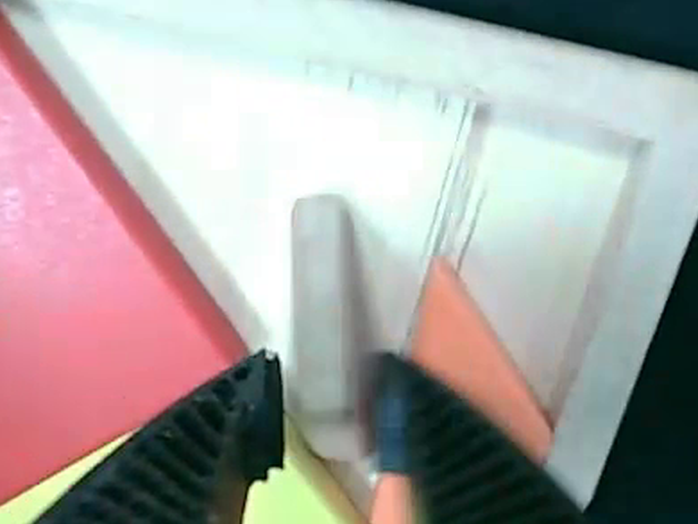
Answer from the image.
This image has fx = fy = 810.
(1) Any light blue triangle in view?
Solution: no
(2) how about the tray at (319, 25), is it farther than 190mm from the camera
Solution: no
